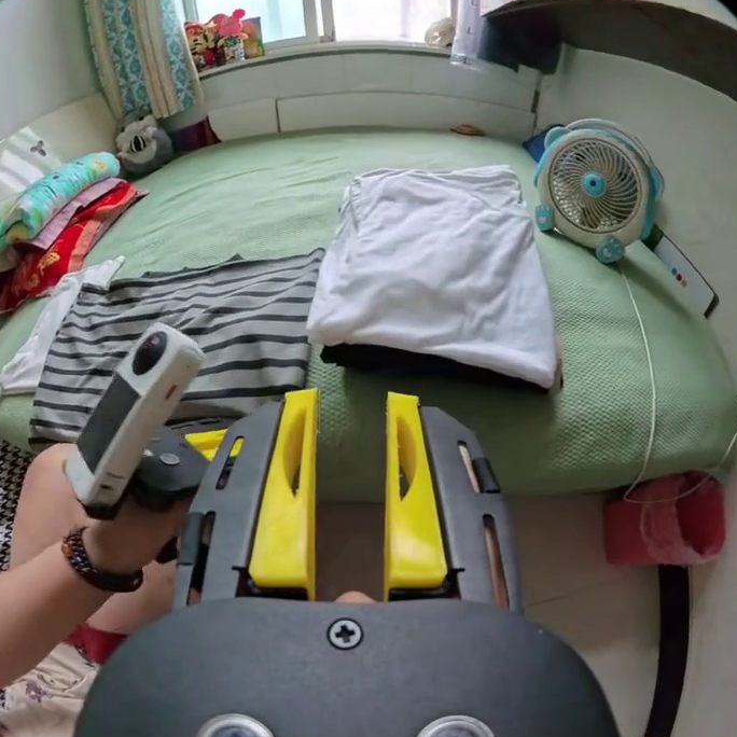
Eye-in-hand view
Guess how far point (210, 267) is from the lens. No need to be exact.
0.50 meters
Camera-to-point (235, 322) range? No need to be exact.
0.39 meters
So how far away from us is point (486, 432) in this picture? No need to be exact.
0.34 meters
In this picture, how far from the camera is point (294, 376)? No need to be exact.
0.34 meters
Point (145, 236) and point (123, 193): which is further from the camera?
point (123, 193)
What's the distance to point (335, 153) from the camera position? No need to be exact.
0.97 meters
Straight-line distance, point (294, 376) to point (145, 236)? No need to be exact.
0.72 meters
